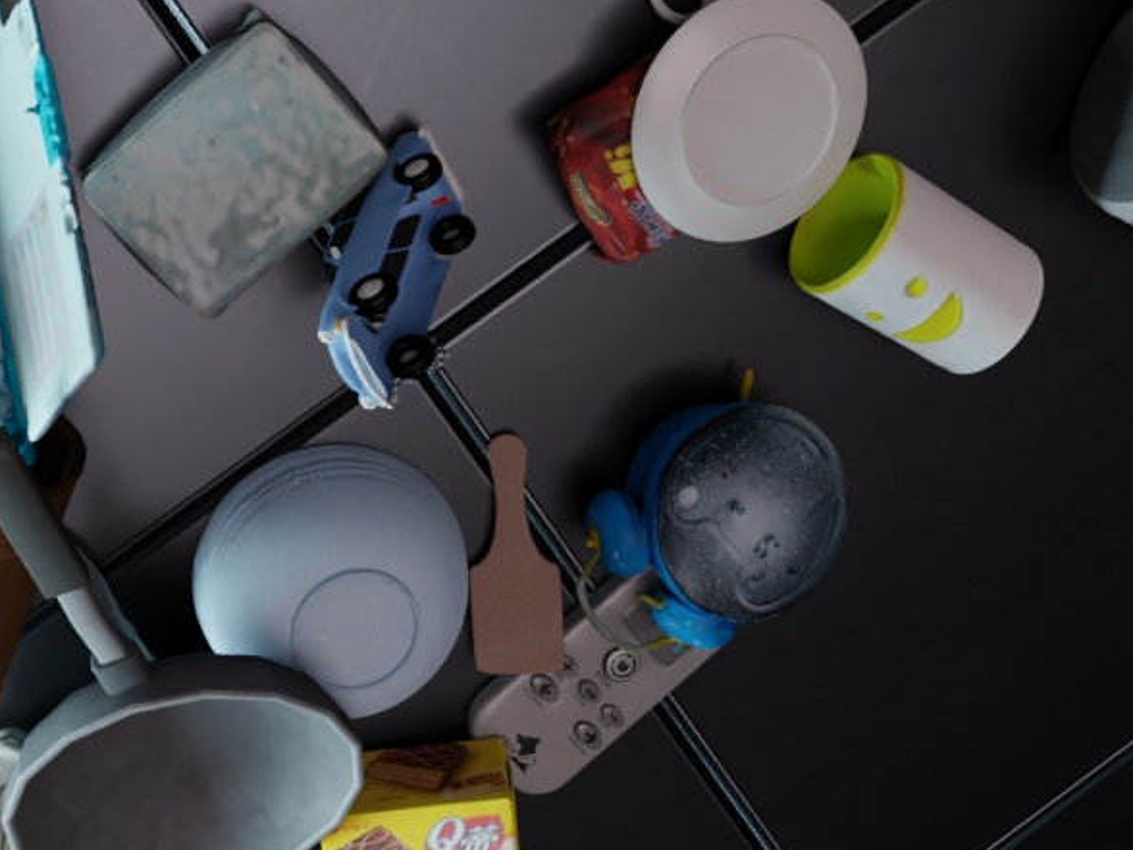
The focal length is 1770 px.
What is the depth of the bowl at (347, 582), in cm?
92.1
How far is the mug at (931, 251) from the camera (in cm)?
94.1
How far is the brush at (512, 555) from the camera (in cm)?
96.8
